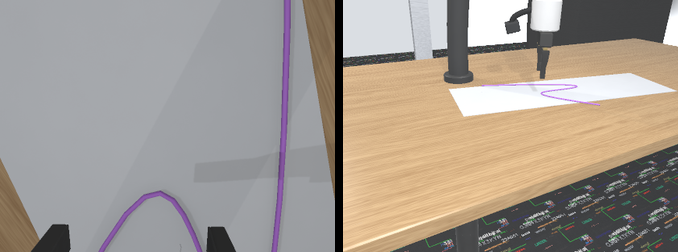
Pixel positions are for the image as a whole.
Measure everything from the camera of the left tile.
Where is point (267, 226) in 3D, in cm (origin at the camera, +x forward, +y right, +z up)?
(18.4, 7.0, -7.0)

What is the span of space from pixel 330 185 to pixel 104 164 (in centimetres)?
15.2

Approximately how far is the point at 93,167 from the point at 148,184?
0.04 meters

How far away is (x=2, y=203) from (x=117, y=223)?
0.08 m

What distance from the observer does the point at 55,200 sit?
17.2cm

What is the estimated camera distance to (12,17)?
14.9 centimetres

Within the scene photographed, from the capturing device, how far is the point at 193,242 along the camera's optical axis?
18.2 centimetres

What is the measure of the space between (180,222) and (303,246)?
0.09 meters

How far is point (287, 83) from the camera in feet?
0.53

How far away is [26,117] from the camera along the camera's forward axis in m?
0.16

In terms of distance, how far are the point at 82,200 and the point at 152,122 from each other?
0.231 ft

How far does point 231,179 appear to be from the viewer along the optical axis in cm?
17.6

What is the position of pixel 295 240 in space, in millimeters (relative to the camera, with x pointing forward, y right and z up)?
(187, 91, -81)

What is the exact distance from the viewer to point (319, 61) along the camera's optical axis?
0.536 ft

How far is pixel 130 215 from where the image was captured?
0.18m

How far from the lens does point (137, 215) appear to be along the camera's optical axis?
0.18m

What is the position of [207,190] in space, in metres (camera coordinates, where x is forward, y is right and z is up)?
(0.176, 0.027, -0.043)
